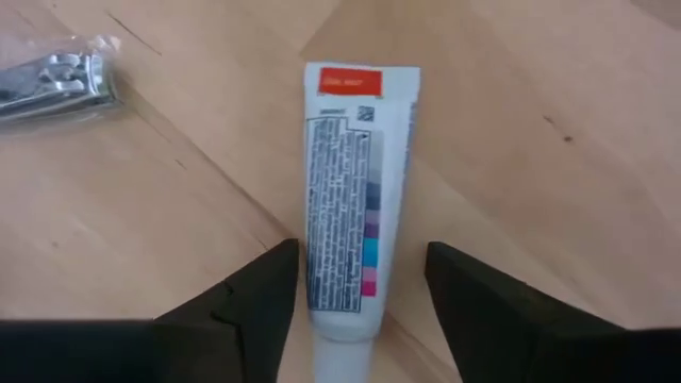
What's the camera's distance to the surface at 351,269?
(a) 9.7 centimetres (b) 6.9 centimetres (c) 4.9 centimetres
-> a
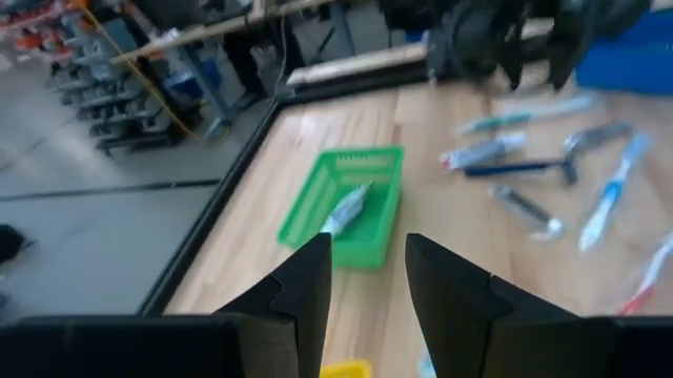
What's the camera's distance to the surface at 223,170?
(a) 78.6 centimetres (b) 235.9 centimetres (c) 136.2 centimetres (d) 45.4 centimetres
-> b
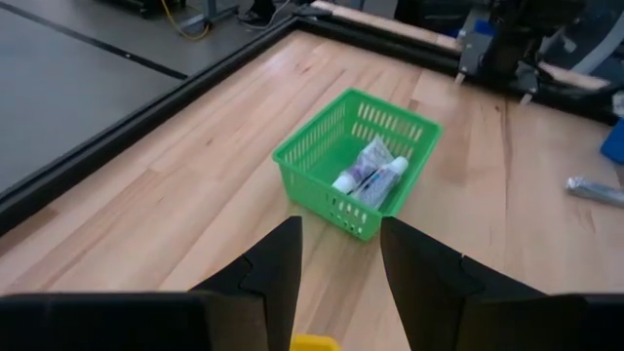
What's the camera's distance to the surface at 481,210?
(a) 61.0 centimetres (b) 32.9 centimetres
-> b
